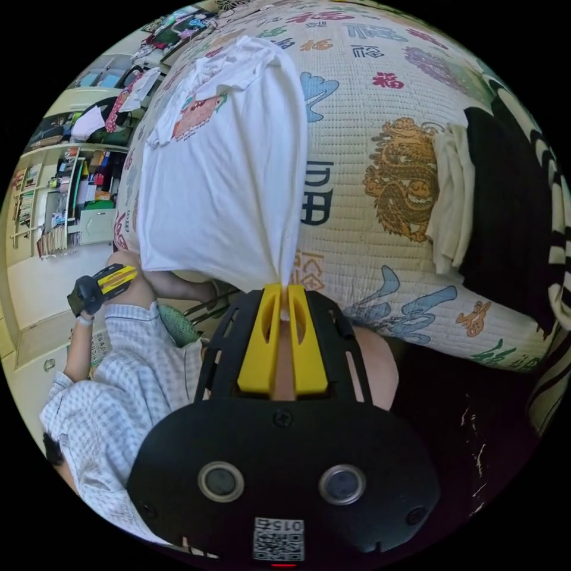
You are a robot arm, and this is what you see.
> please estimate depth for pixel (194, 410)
1.7 inches
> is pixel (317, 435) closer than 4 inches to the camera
yes
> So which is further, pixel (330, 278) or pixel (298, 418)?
pixel (330, 278)
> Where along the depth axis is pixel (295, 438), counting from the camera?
1.5 inches
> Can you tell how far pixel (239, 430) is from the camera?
1.6 inches
